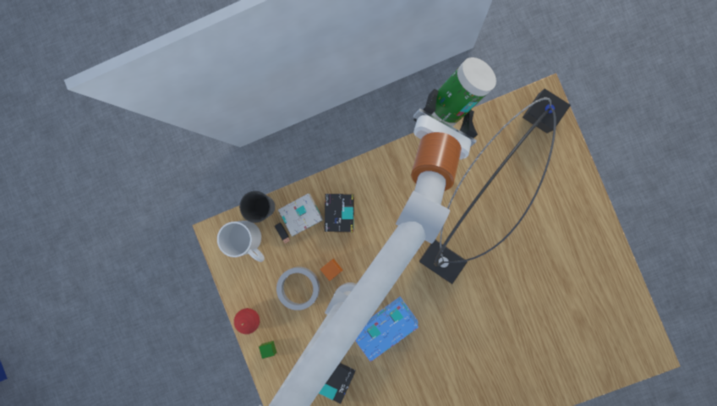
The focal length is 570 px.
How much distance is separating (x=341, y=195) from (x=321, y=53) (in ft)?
1.321

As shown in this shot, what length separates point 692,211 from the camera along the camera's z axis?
201.6 centimetres

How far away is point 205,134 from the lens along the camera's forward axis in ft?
5.847

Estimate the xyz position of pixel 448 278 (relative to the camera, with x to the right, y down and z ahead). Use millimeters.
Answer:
(203, 171, 1278)

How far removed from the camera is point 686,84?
2.018 metres

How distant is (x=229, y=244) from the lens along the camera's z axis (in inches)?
53.11

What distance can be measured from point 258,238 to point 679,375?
1.631 meters

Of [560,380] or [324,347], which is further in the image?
[560,380]

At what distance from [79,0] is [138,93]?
1.296 meters

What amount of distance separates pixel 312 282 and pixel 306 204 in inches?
7.24

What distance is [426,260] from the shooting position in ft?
4.207

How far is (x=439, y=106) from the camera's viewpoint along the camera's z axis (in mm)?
946

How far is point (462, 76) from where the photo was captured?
0.885 m

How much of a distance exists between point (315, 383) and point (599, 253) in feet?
2.689

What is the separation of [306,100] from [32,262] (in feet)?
4.306

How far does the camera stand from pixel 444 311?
4.323ft

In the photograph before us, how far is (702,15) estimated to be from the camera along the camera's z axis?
2014 millimetres

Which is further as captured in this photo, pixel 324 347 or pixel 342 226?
pixel 342 226

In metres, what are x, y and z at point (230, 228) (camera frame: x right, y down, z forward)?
(-0.304, 0.061, 1.345)

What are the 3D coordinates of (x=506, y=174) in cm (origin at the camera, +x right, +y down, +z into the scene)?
(34.2, -6.5, 130.5)
